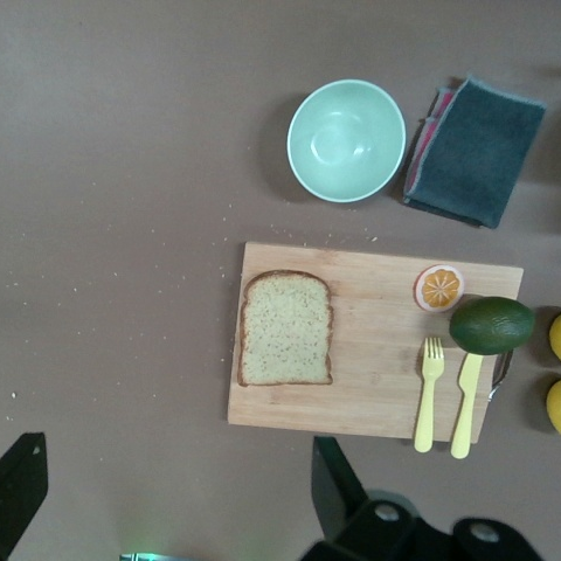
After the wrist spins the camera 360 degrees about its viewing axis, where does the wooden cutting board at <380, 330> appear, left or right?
right

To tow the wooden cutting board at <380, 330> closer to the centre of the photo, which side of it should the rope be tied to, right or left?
left

